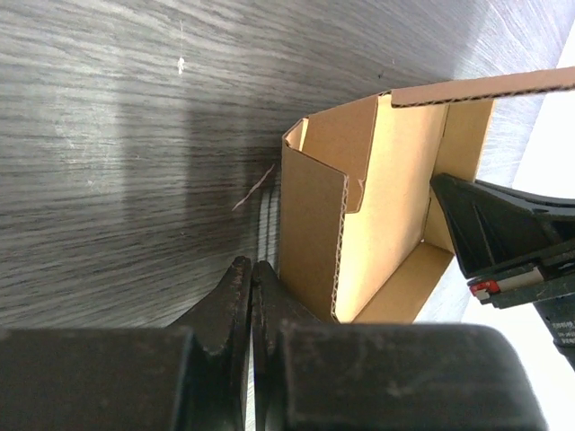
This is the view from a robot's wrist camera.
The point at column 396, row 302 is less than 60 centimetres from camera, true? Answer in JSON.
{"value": true}

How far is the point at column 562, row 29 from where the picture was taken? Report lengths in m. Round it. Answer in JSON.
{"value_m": 0.56}

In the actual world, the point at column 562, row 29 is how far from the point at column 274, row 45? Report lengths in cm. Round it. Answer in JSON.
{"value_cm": 61}

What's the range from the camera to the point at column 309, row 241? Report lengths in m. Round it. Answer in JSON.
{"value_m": 0.12}

